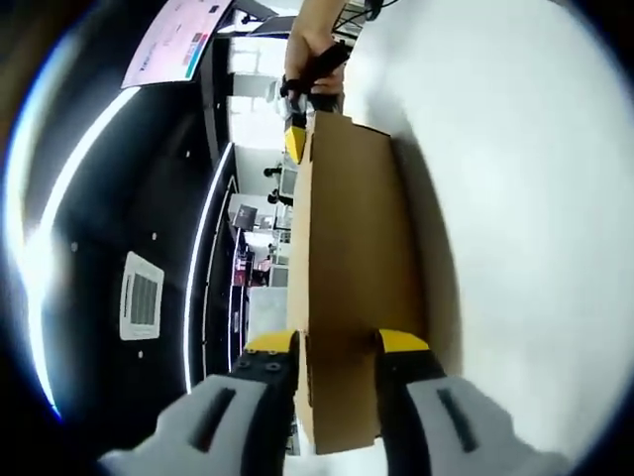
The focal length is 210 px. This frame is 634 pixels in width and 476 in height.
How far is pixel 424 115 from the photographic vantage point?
167 millimetres

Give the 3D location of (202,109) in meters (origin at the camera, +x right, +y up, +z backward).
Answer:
(-2.607, 2.647, -3.048)

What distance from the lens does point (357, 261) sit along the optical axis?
5.25 inches

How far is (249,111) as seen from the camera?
4.403m

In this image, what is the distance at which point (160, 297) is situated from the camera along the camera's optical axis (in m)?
2.036

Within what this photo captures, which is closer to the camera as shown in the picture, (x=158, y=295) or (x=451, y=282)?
(x=451, y=282)

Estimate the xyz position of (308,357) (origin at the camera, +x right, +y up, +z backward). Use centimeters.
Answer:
(-1.2, -6.4, -10.1)

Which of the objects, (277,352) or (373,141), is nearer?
(277,352)

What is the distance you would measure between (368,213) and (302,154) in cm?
12.5

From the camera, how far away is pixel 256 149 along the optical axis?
213.91 inches

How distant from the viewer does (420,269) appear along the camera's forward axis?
0.161 metres

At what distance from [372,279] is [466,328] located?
7.6cm

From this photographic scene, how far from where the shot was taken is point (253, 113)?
447.2 centimetres

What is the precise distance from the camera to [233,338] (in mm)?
5136

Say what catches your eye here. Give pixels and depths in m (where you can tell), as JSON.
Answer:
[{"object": "shoe box", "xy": [352, 288], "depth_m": 0.125}, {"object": "white table", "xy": [525, 198]}]

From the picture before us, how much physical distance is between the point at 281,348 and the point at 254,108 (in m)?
5.795

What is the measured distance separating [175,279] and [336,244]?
12.396 feet

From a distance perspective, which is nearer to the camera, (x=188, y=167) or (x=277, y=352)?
(x=277, y=352)
